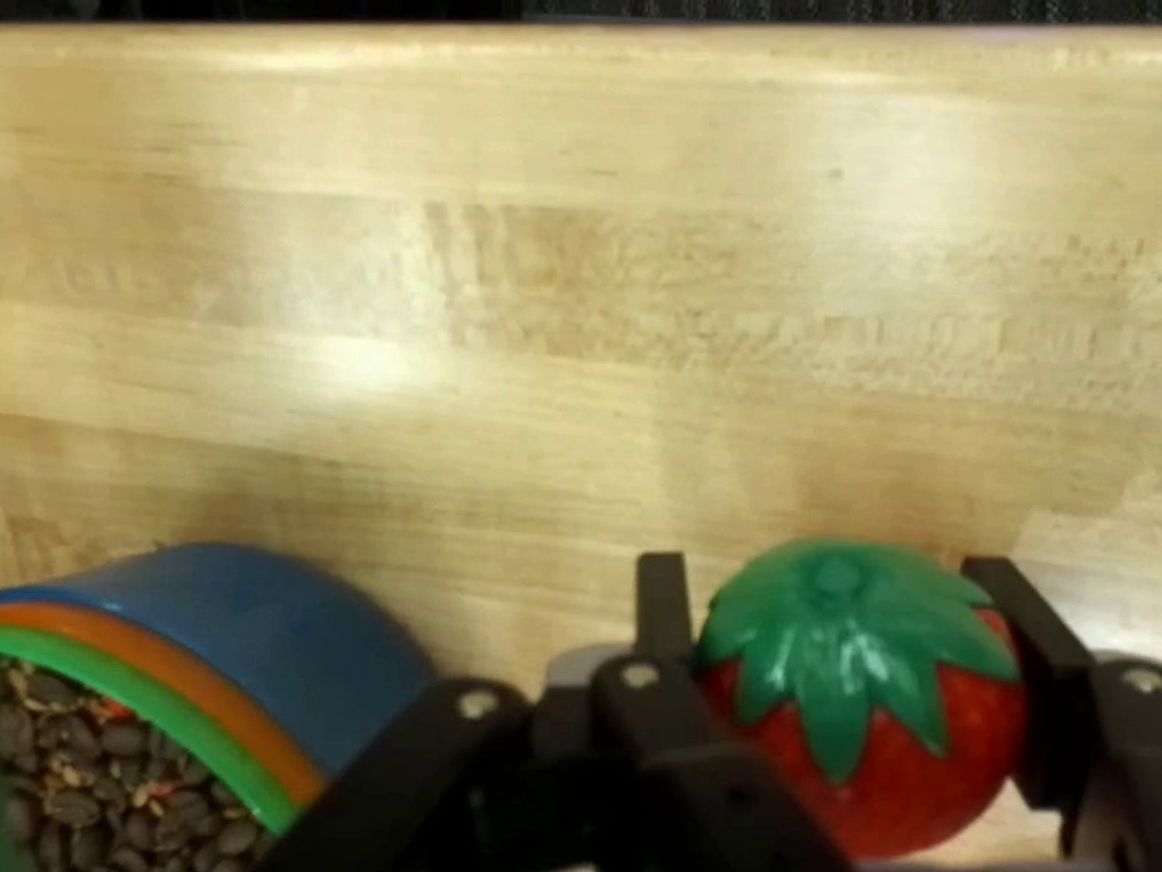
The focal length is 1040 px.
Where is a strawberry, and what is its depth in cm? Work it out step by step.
Location: (861, 707)
Opposite edges: (763, 554), (988, 804)
Size in pixels = √((988 − 763)² + (804 − 554)²) = 336 px
Actual size ≈ 4.4 cm
Distance from the camera = focal length × actual size ÷ size in pixels = 1040 × 4.4 ÷ 336 = 13.6 cm
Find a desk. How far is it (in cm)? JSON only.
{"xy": [613, 283], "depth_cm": 17.6}
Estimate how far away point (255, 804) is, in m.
0.164
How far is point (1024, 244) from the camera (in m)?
0.152
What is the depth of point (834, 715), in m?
0.128
